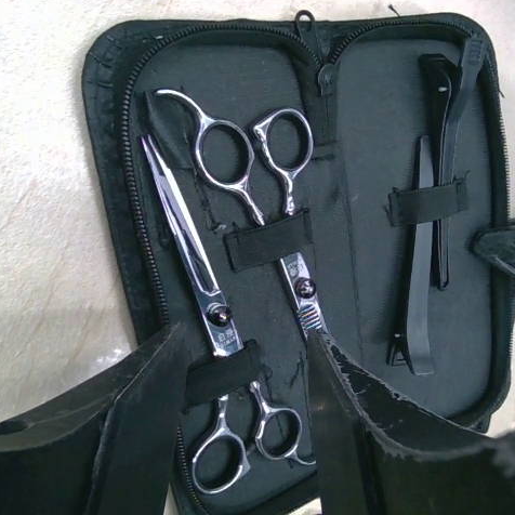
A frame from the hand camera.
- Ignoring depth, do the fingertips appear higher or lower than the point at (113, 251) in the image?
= lower
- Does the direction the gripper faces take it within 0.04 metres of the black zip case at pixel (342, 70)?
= no
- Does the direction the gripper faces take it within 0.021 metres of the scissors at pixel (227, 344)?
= no
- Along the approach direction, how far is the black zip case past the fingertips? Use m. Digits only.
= 0.113
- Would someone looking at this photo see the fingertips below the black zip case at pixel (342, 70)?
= yes
